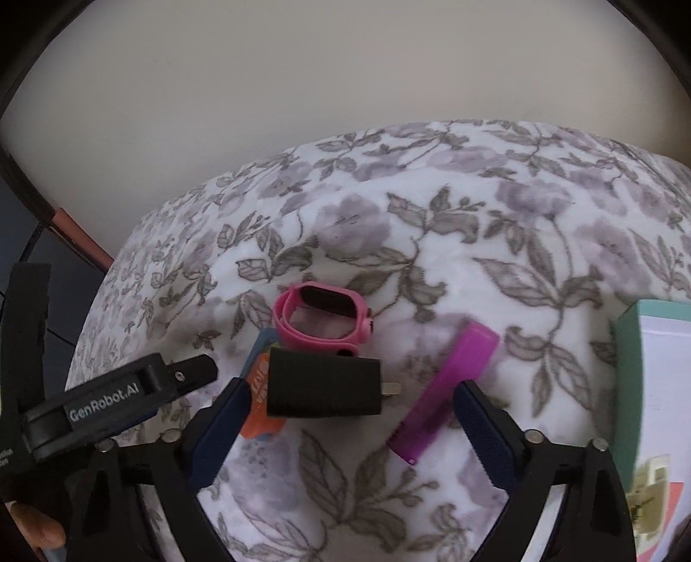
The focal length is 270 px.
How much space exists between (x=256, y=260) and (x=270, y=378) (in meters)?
0.152

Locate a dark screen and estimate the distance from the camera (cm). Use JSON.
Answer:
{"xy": [328, 300], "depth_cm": 16.7}

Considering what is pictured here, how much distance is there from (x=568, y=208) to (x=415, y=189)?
0.130 metres

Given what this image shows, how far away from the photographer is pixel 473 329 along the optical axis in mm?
130

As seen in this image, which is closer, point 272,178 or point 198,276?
point 198,276

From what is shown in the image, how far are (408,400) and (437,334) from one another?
0.132 feet

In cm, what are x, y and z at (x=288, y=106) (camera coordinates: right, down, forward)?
(-8.6, -27.8, 29.1)

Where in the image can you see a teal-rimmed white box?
(629,376)

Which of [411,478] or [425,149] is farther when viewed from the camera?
[425,149]

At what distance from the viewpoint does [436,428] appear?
0.374ft

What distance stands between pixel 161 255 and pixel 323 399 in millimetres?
394

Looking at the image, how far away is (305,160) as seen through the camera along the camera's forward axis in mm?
300

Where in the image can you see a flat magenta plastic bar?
[449,385]

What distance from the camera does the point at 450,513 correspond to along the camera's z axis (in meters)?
0.095

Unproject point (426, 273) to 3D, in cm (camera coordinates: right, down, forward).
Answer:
(4.9, -2.0, 16.5)

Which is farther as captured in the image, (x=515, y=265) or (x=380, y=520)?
(x=515, y=265)

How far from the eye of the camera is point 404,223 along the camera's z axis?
189 millimetres

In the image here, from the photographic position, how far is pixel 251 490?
0.434 ft

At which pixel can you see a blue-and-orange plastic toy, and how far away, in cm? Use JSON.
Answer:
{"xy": [259, 389], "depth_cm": 14.3}

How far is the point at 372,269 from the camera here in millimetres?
180

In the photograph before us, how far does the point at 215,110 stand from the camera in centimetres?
30.2
